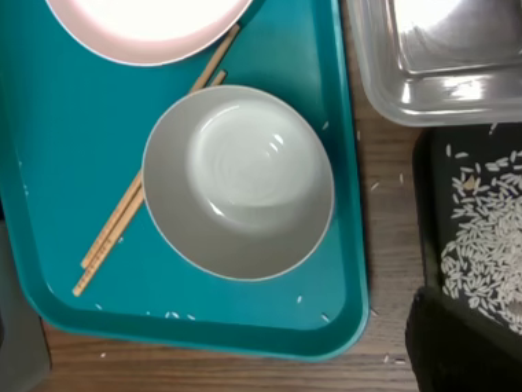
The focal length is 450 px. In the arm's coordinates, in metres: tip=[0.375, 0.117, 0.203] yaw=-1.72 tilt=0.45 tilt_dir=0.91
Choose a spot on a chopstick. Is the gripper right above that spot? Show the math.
Chopstick: pixel (131, 201)
Where the gripper would land: (322, 148)
Offset right in the picture ≈ -0.150 m
Offset up in the picture ≈ -0.064 m
Picture right, in the arm's axes = (cos(yaw), sin(yaw)) = (cos(-1.72), sin(-1.72)) = (-0.149, -0.989)
Picture up, in the arm's axes = (-sin(yaw), cos(yaw)) = (0.989, -0.149)
Move = offset right × picture right + offset up × picture up = -0.150 × (-0.149, -0.989) + (-0.064) × (0.989, -0.149) = (-0.041, 0.158) m
Goal = tip + move = (0.375, 0.117) + (-0.041, 0.158) = (0.334, 0.275) m
Distance to move = √((-0.041)² + 0.158²) = 0.163 m
Lined up (within 0.02 m)? 0.163 ≥ 0.02, so no
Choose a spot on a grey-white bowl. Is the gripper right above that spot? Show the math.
Grey-white bowl: pixel (238, 180)
Where the gripper would land: (322, 148)
Offset right in the picture ≈ -0.059 m
Offset up in the picture ≈ -0.035 m
Picture right, in the arm's axes = (cos(yaw), sin(yaw)) = (cos(-1.72), sin(-1.72)) = (-0.149, -0.989)
Picture up, in the arm's axes = (-sin(yaw), cos(yaw)) = (0.989, -0.149)
Move = offset right × picture right + offset up × picture up = -0.059 × (-0.149, -0.989) + (-0.035) × (0.989, -0.149) = (-0.026, 0.064) m
Goal = tip + move = (0.375, 0.117) + (-0.026, 0.064) = (0.349, 0.181) m
Distance to move = √((-0.026)² + 0.064²) = 0.069 m
Lined up (within 0.02 m)? 0.069 ≥ 0.02, so no
